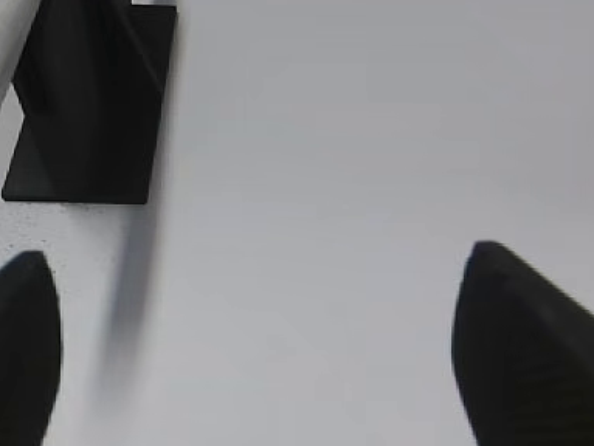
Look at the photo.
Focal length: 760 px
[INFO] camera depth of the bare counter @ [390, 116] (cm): 43.5
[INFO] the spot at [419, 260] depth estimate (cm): 38.6
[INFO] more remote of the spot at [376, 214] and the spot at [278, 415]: spot at [376, 214]
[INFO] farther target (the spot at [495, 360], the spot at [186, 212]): spot at [186, 212]
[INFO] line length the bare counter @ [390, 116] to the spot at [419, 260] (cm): 9.4
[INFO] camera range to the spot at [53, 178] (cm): 38.1
